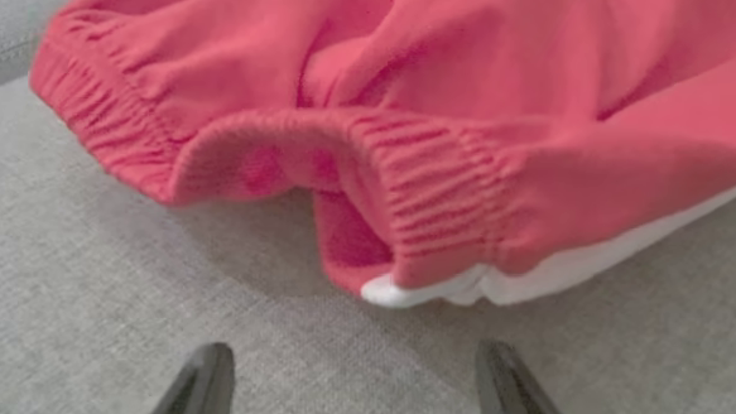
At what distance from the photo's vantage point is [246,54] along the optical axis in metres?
0.152

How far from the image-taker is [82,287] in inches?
6.14

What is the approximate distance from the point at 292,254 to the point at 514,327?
60 millimetres

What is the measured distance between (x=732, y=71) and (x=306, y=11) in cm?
10.9

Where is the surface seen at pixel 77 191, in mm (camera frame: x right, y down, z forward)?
(-90, -5, 192)

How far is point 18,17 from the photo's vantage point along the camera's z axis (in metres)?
0.448

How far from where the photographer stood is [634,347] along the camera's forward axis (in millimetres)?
135

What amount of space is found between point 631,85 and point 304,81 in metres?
0.084

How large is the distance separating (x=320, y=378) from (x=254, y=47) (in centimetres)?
8.0

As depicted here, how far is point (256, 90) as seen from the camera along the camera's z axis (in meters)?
0.149

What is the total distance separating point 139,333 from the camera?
14.2 centimetres

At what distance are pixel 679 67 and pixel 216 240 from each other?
136 mm

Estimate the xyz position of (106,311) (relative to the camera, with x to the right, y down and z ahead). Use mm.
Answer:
(-64, 25, 148)

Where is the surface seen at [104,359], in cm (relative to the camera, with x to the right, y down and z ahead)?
(-6.0, 3.4, 13.6)

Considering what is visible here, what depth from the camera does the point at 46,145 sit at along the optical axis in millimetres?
217

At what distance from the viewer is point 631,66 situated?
17.3 cm

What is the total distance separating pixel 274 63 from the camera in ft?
0.497
